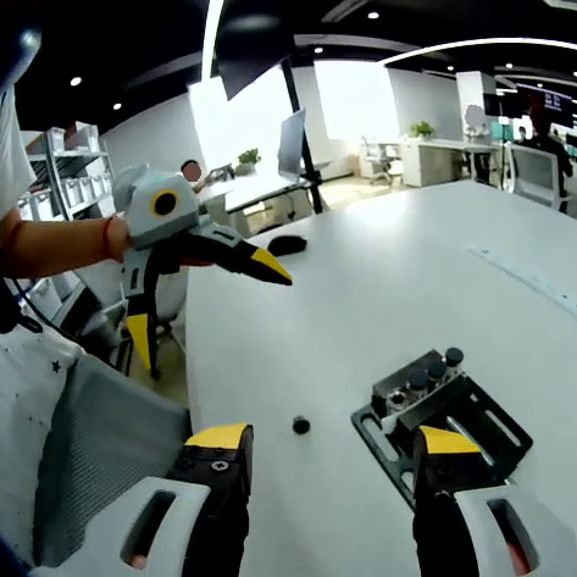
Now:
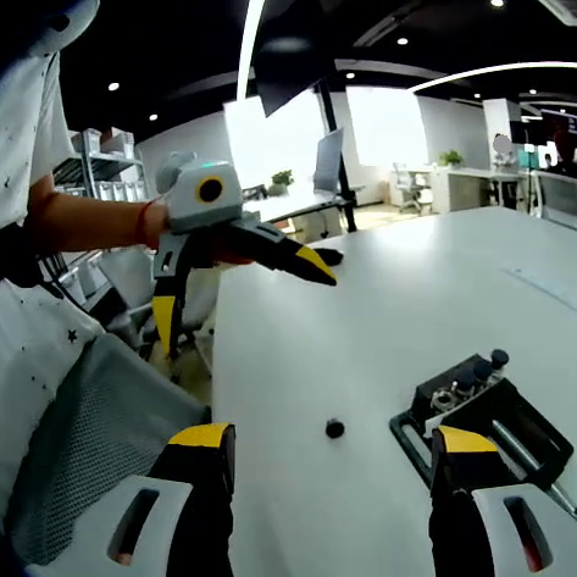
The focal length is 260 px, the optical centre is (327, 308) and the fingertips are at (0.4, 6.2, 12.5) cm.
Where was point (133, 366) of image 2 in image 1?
[115, 383]
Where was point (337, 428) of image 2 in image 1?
[303, 425]
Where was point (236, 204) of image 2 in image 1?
[191, 212]
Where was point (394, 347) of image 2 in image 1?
[356, 340]
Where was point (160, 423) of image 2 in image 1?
[148, 434]
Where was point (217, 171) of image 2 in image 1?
[171, 184]
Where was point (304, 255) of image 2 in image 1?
[259, 258]
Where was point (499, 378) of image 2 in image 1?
[455, 375]
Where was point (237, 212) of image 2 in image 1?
[194, 220]
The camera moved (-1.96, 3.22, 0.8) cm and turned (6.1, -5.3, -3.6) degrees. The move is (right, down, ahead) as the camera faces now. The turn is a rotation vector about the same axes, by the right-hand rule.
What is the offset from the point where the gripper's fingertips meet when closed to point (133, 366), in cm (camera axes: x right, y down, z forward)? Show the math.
Match in image 1: (115, 383)
Lens distortion: too large to triangulate
Depth by eye ≈ 21.9 cm
Right of the camera ≈ -21.0 cm
Down from the camera ≈ 6.3 cm
Offset = (right, down, depth) − fingertips = (-21.0, 6.3, 21.9) − (0.4, 6.2, 12.5) = (-21.4, 0.1, 9.4) cm
Between the fingers? no
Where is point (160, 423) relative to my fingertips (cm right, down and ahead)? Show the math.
Match in image 1: (148, 434)
Lens distortion: too large to triangulate
Depth by eye ≈ 21.3 cm
Right of the camera ≈ -17.6 cm
Down from the camera ≈ 12.2 cm
Offset = (right, down, depth) − fingertips = (-17.6, 12.2, 21.3) − (0.4, 6.2, 12.5) = (-18.0, 6.0, 8.8) cm
Between the fingers? no
